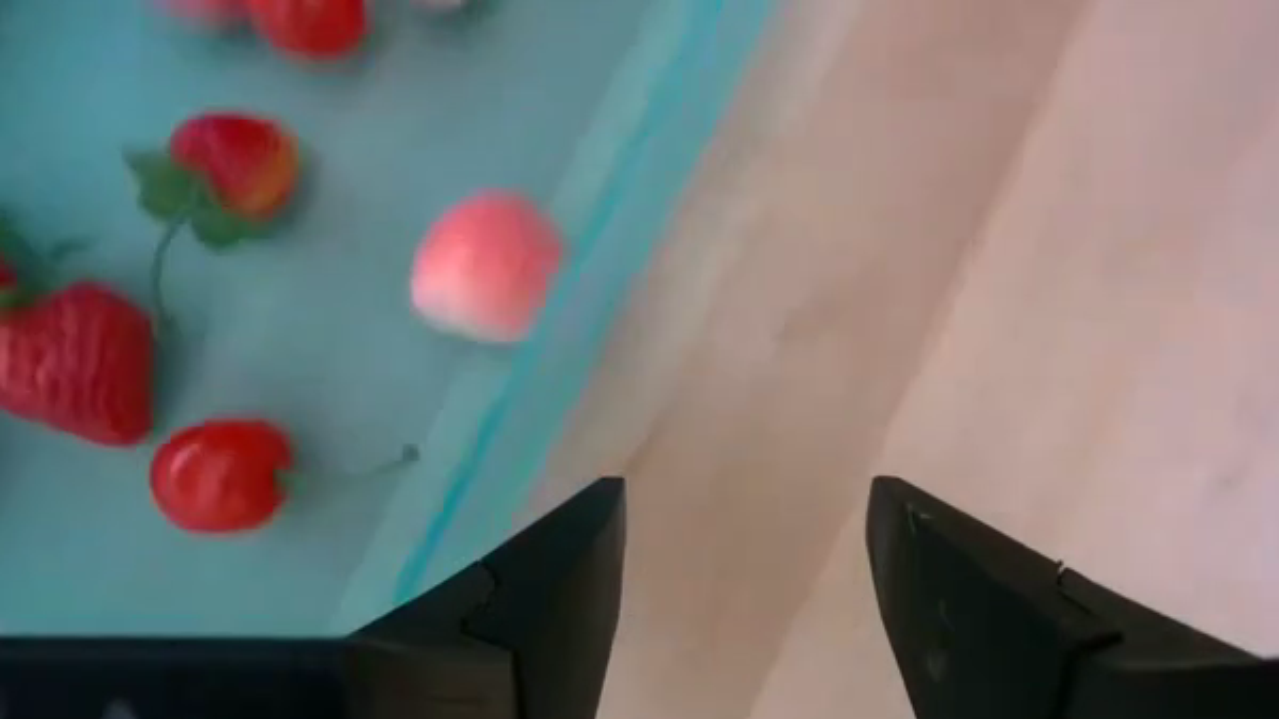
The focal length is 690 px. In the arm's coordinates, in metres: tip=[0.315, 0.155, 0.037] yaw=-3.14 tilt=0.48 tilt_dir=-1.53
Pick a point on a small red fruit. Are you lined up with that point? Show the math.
Small red fruit: at (220, 466)
Going straight down, the gripper lands at: (737, 504)
Offset right in the picture: about -0.108 m
Offset up in the picture: about 0.008 m
Picture right, in the arm's axes = (cos(yaw), sin(yaw)) = (cos(-3.14), sin(-3.14)) = (-1.000, -0.002)
Picture up, in the arm's axes = (-sin(yaw), cos(yaw)) = (0.002, -1.000)
Move = offset right * picture right + offset up * picture up = -0.108 * (-1.000, -0.002) + 0.008 * (0.002, -1.000) = (0.108, -0.008) m
Target = tip + move = (0.315, 0.155) + (0.108, -0.008) = (0.423, 0.147) m
Length of the move = sqrt(0.108^2 + (-0.008)^2) = 0.108 m
Lined up (within 0.02 m)? 0.108 >= 0.02, so no
